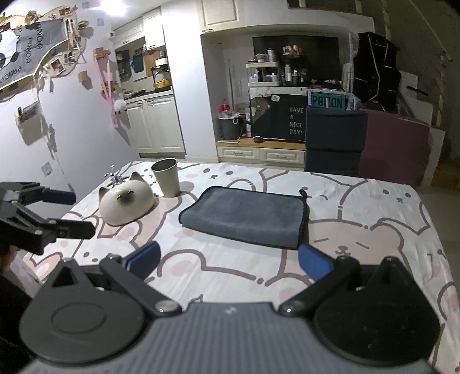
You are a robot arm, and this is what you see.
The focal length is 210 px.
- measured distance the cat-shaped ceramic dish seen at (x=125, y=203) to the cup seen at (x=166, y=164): 188 mm
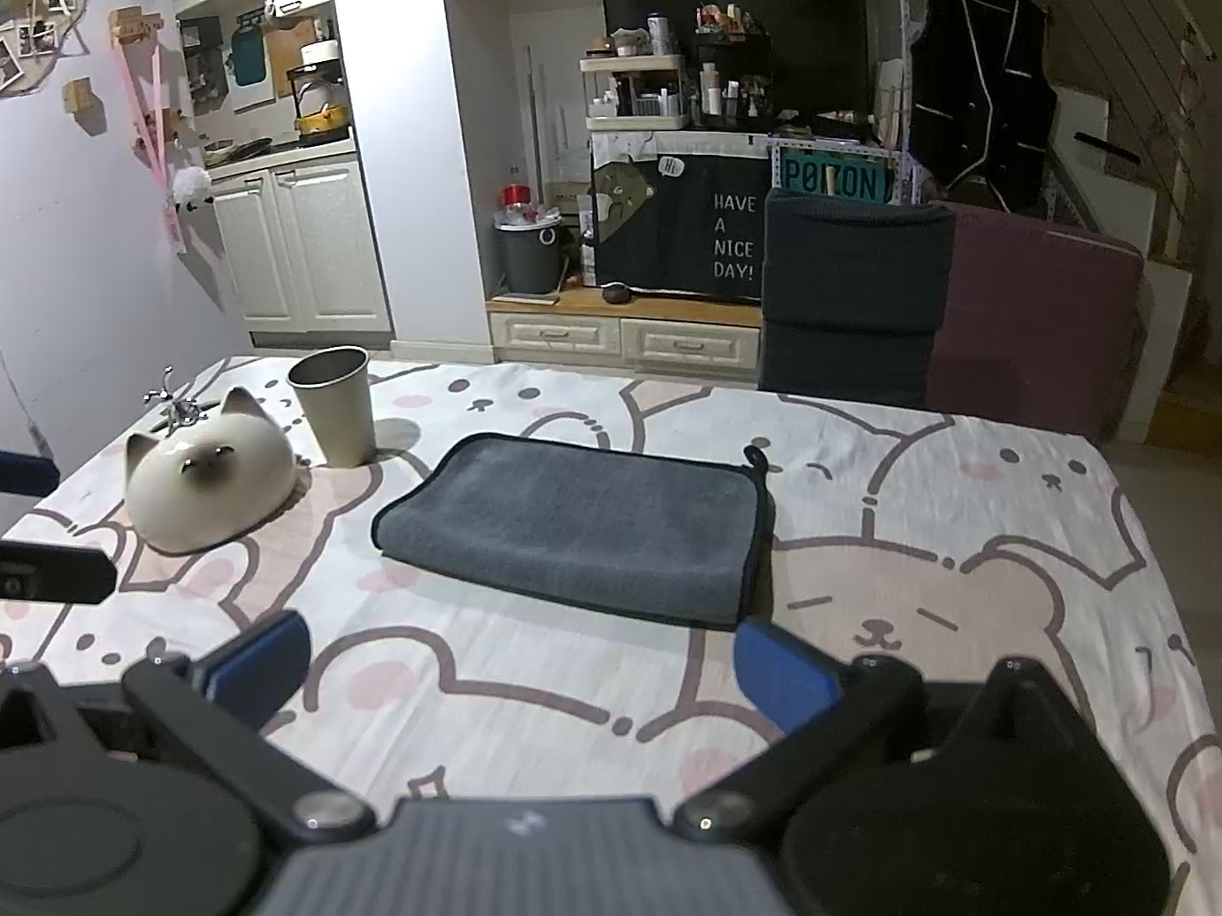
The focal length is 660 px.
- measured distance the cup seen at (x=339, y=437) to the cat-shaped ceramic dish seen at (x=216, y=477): 133 mm
